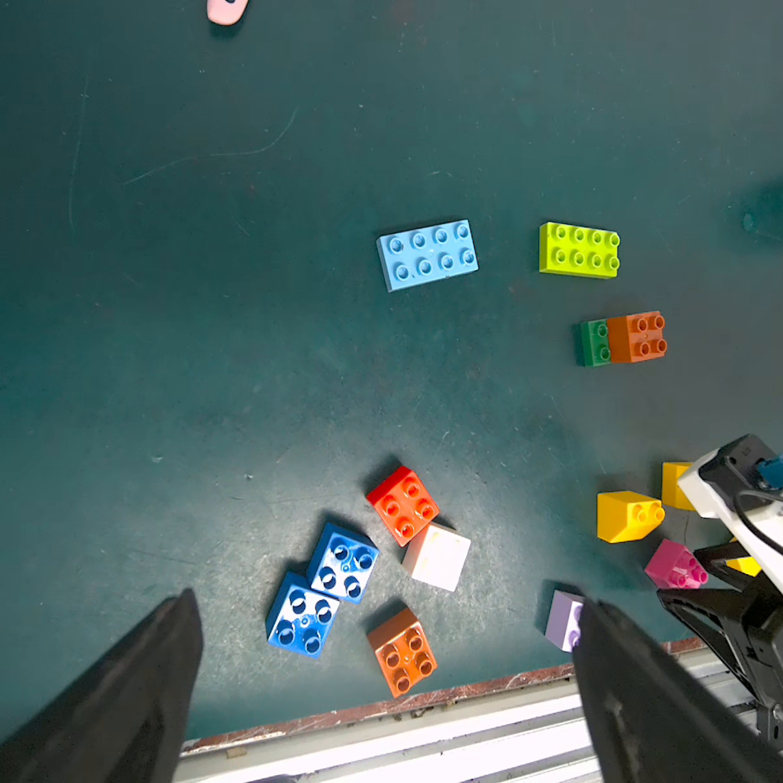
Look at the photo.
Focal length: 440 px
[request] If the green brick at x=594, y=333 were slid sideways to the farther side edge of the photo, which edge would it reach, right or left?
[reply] Left
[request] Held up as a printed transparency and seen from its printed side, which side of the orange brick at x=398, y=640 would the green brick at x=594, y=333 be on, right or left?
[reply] Right
